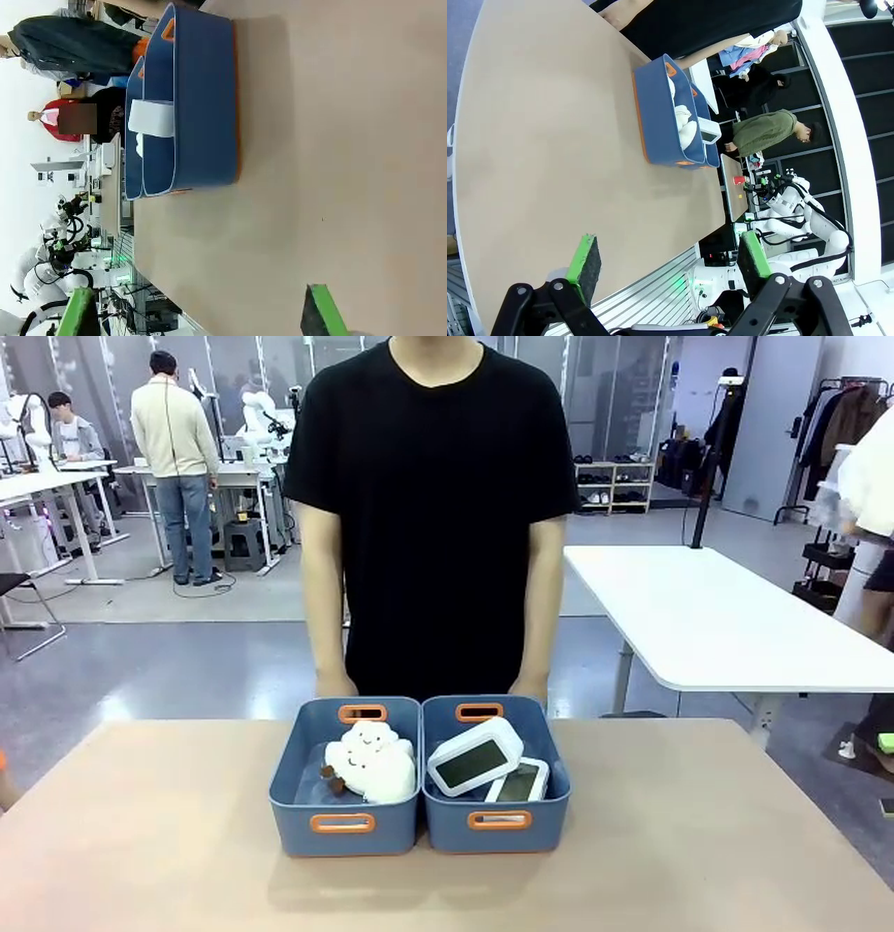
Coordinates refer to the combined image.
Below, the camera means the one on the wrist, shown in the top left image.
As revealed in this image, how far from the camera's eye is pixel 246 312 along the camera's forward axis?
480 millimetres

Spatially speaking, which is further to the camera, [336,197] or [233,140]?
[233,140]

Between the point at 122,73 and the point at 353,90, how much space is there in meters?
2.080

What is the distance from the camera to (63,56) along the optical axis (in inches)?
77.45

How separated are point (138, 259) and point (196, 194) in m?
0.634

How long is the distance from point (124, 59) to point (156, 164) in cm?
164.9

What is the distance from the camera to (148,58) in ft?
2.169

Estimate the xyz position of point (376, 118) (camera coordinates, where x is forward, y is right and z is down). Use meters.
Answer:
(0.288, 0.126, -0.041)

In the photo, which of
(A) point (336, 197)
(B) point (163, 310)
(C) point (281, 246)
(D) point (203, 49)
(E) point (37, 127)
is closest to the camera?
(A) point (336, 197)

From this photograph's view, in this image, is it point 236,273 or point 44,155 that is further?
point 44,155

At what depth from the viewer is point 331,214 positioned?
0.338 m

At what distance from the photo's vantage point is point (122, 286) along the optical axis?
7.156ft

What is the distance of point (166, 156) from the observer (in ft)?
2.159

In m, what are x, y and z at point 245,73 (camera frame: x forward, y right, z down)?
(0.509, 0.031, -0.130)

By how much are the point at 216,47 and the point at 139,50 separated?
5.548 feet

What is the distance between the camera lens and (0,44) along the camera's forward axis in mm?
1836

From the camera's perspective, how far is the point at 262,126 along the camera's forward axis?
462mm

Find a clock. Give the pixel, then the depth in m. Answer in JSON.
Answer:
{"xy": [150, 117], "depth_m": 0.557}
